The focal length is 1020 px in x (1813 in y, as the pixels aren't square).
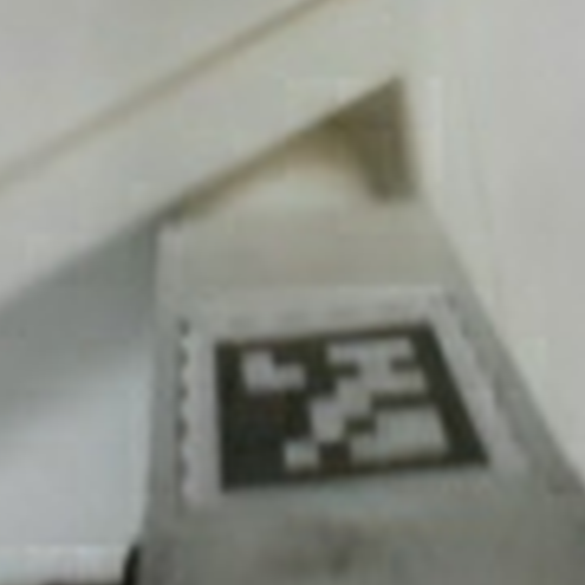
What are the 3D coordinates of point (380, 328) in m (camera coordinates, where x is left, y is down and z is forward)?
(-0.008, 0.002, 0.090)

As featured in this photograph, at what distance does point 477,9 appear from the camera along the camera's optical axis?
0.116 m

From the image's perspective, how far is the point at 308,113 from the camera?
0.382 ft

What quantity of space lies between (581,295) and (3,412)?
0.262 ft

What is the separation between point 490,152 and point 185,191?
0.035m

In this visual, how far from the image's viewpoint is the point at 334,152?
124 millimetres

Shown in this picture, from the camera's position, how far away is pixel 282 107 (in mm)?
116

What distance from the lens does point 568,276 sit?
12.1 centimetres

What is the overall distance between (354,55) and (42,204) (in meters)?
0.037

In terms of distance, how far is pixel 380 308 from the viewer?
9.3 cm

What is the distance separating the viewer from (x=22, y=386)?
0.481 feet

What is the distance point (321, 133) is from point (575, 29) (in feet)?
0.100

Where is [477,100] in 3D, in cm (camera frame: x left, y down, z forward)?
(-2.1, -1.2, 11.7)

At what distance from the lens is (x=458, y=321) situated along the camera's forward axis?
0.091 meters

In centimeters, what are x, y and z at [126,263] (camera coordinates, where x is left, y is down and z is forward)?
(2.3, -0.2, 14.4)

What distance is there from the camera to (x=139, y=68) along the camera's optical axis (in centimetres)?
11.5
